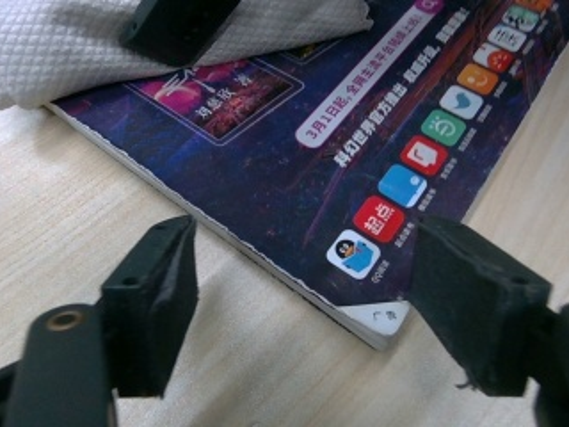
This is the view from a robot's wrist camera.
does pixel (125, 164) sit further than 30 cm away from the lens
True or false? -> false
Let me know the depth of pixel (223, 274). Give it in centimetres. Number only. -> 12.3
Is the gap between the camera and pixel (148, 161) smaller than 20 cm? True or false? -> true
